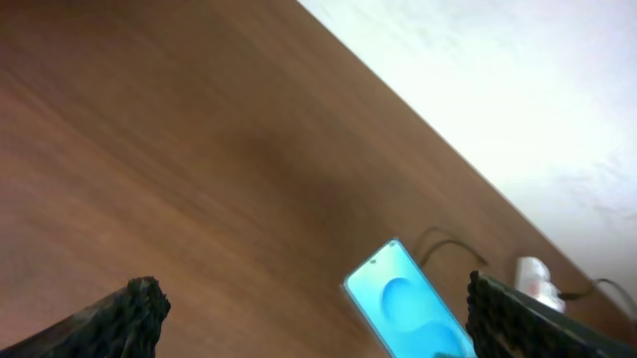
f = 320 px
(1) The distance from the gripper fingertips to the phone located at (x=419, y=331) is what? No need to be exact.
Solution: 20cm away.
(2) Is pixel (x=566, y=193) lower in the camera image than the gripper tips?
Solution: No.
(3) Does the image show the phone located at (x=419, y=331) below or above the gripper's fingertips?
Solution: The phone located at (x=419, y=331) appears below the gripper's fingertips in the image.
